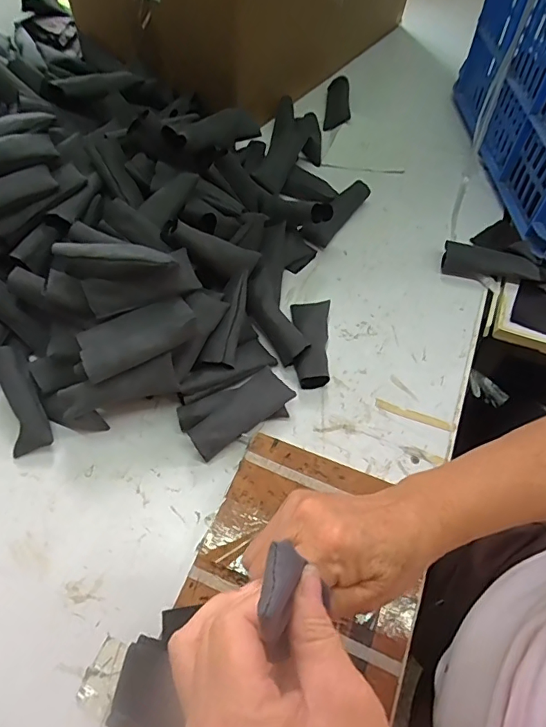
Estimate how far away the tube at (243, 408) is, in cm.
46.2
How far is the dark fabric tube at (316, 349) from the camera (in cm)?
49.9
